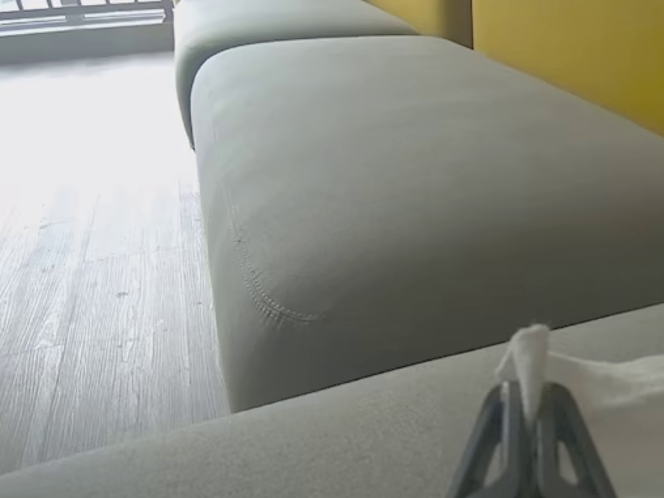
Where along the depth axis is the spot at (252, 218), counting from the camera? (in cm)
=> Estimated at 67.2 cm.
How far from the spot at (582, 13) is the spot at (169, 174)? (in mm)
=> They're about 1243 mm apart.
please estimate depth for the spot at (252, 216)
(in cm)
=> That's 67.6 cm.
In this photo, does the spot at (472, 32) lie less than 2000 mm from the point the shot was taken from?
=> yes
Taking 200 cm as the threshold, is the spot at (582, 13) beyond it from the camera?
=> no
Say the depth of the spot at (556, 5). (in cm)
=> It's 110.0 cm away.
